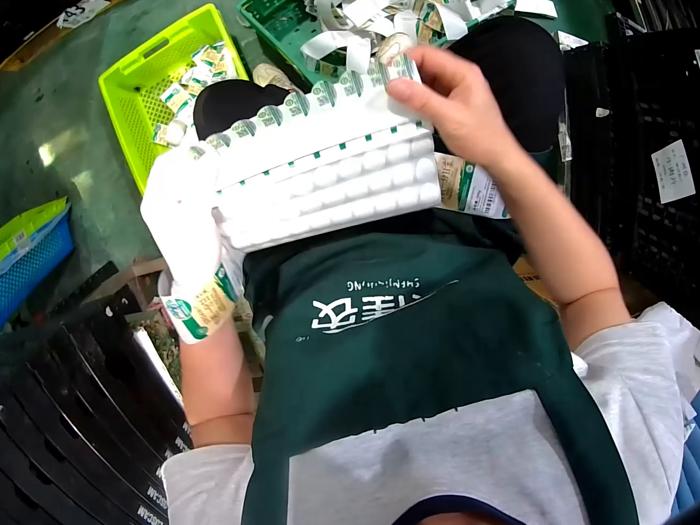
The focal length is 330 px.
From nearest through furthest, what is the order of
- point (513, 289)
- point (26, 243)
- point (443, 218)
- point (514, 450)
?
1. point (514, 450)
2. point (513, 289)
3. point (443, 218)
4. point (26, 243)

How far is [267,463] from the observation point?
0.659 feet

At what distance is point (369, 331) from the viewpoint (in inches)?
10.15

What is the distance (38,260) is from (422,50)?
48.31 inches

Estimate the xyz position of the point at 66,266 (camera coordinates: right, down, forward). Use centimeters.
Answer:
(-119.4, 1.5, 101.8)

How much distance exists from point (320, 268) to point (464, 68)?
262 millimetres

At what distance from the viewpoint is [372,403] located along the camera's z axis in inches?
8.06

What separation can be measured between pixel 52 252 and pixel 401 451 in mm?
1253

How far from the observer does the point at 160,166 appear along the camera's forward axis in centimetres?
21.2

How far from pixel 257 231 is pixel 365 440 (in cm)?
20.9

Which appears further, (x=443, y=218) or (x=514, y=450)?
(x=443, y=218)

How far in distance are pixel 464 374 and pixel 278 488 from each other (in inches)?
5.79

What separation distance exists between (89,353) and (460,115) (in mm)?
496

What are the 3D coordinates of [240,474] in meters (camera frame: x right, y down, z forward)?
(-0.078, 0.160, 0.201)

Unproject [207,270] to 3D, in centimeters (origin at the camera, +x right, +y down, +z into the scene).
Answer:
(-11.5, 0.6, 25.0)

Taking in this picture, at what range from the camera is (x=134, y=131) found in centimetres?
76.0

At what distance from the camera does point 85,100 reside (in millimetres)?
768

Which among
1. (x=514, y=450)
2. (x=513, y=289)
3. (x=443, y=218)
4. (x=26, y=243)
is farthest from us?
(x=26, y=243)

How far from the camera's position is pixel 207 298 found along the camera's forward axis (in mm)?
263

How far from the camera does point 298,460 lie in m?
0.20

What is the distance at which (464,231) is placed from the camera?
38.7 cm
